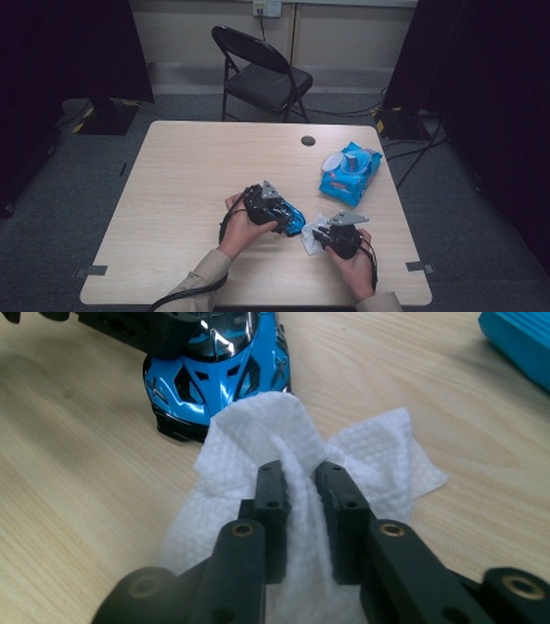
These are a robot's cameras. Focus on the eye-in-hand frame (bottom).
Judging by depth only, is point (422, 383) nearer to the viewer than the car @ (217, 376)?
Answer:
no
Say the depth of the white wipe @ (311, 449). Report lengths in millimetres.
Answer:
Looks like 95 millimetres.
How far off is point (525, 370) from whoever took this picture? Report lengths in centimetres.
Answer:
13.6 centimetres from the camera.
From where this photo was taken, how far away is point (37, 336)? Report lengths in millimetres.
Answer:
Estimated at 181 millimetres.
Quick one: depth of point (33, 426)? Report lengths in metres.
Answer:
I'd say 0.143 metres.
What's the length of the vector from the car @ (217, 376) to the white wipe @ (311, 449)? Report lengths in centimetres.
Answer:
Around 5.6 centimetres.
